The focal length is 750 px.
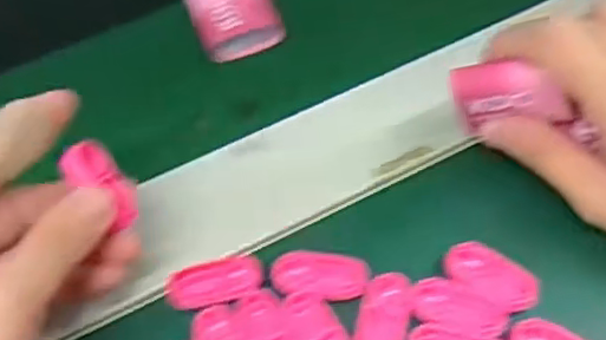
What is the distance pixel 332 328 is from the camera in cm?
27.0

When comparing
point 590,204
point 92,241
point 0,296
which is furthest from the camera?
point 590,204

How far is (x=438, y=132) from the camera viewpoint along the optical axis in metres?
0.333

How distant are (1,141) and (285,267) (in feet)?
0.360

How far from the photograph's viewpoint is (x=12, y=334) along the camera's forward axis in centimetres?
21.8

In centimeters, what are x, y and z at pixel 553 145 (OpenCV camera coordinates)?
(9.5, -0.9, 28.7)

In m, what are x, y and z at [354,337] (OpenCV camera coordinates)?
(0.019, 0.060, 0.268)

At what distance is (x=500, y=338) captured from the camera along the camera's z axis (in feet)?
0.867

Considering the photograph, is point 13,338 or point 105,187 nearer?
point 13,338

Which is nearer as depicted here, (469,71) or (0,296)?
(0,296)

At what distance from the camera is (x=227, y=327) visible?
0.891ft

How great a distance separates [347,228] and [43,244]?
0.158 meters

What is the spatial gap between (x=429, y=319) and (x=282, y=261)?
5.9 centimetres

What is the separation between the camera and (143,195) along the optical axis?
304mm

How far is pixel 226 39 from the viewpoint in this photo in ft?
1.163

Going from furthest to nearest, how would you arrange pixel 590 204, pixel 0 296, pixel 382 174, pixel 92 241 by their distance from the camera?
pixel 382 174 > pixel 590 204 > pixel 92 241 > pixel 0 296

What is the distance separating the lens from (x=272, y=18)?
361 millimetres

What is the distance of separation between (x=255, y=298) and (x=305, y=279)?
20 mm

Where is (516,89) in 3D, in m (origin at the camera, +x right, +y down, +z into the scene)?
(0.081, -0.031, 0.288)

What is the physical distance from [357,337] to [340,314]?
1.0 cm

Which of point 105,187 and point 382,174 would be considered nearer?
point 105,187

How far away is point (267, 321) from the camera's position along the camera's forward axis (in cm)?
27.3
